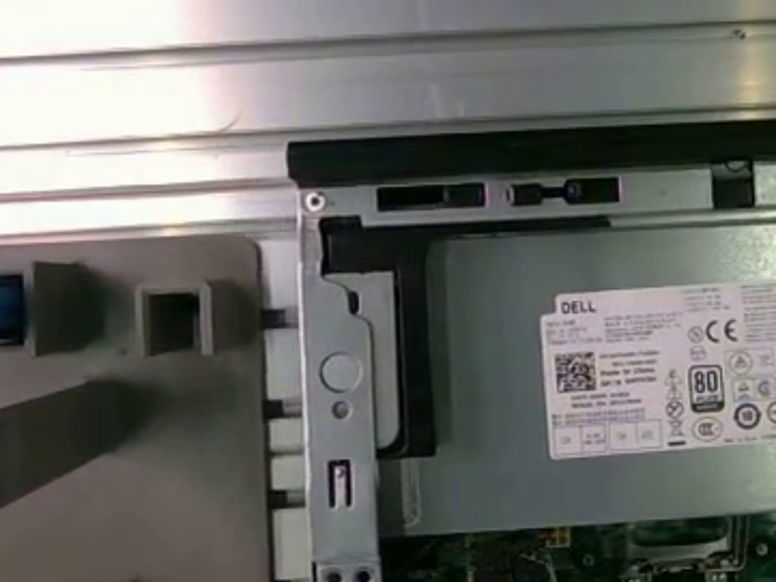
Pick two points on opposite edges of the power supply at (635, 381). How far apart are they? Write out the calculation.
Physical span ≈ 7.5 cm
Endpoints: (625, 226), (644, 513)
Span in pixels = sqrt((644 - 625)^2 + (513 - 226)^2) = 288 px
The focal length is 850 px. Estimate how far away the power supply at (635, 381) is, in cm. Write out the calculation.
Depth = focal length * physical span / span in pixels = 850 * 7.5 / 288 = 22.1 cm
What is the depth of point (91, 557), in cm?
36.3
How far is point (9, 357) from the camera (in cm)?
36.4
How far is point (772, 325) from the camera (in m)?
0.221
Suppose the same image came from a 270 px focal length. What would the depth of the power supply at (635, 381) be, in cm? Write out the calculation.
Depth = focal length * physical span / span in pixels = 270 * 7.5 / 288 = 7.0 cm
